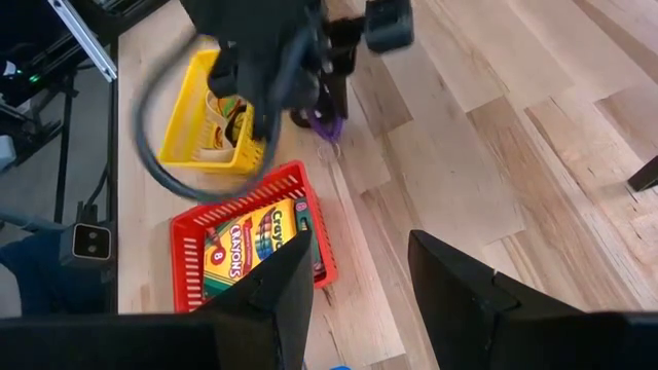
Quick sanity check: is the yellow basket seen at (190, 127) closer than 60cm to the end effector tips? Yep
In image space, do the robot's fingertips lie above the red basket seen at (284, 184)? Nope.
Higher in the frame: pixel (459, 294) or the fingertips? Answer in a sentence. In the frame, the fingertips appear higher than pixel (459, 294).
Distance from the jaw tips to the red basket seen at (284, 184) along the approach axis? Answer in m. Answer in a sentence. In the pointing direction, the distance still to close between the jaws and the red basket seen at (284, 184) is 0.201m.
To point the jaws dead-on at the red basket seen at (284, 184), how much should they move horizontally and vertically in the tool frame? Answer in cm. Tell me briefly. The gripper should go 6.1cm left and 5.3cm down.
